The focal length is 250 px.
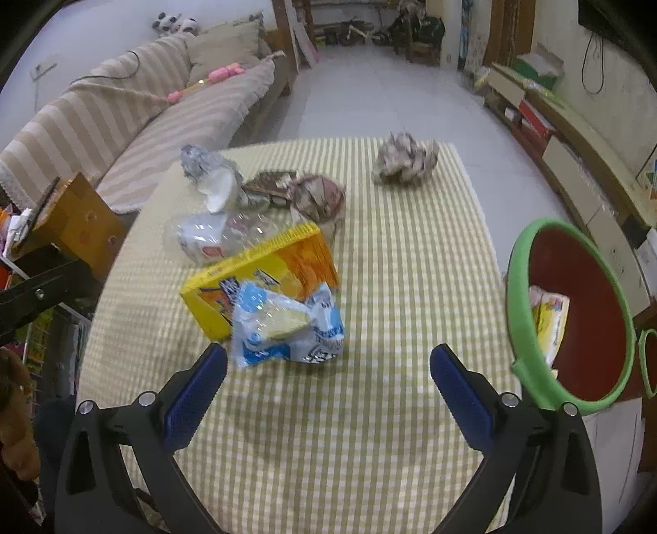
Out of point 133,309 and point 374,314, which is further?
point 133,309

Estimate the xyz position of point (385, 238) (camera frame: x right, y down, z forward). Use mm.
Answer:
(60, -41, 261)

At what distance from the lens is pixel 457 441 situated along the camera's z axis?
0.519 feet

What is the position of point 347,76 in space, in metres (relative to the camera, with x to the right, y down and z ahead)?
(0.160, -1.776, 1.715)

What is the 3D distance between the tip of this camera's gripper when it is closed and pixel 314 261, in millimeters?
90

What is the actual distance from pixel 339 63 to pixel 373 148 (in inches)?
107.05

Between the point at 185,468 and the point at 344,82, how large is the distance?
231.0cm

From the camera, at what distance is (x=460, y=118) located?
48.16 inches

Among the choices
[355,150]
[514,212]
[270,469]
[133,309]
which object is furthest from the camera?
[514,212]

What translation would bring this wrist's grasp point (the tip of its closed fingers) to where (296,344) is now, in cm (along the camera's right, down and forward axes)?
(-2.7, 1.7, 6.3)

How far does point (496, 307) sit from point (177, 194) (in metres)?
0.47

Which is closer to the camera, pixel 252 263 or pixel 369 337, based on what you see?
pixel 252 263

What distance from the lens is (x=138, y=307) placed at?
250 millimetres

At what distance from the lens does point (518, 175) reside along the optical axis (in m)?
0.93

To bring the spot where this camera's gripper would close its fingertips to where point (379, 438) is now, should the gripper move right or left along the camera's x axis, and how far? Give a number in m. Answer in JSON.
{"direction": "right", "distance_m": 0.039}

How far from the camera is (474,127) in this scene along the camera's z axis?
1.16 m

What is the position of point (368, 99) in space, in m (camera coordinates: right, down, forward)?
(0.263, -1.202, 1.385)

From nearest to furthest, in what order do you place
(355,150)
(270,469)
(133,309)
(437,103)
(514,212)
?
(270,469) < (133,309) < (355,150) < (514,212) < (437,103)

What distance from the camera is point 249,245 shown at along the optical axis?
226 millimetres

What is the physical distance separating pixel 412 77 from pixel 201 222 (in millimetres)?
2434

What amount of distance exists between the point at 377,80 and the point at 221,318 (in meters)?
2.25

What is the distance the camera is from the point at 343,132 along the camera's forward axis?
3.810ft

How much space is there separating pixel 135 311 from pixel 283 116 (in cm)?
151.4

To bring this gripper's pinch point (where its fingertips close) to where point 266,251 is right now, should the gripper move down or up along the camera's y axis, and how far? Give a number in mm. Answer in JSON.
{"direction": "up", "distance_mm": 57}

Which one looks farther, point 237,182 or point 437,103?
point 437,103

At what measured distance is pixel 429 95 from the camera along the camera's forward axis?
1.42 meters

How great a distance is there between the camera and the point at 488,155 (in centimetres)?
101.0
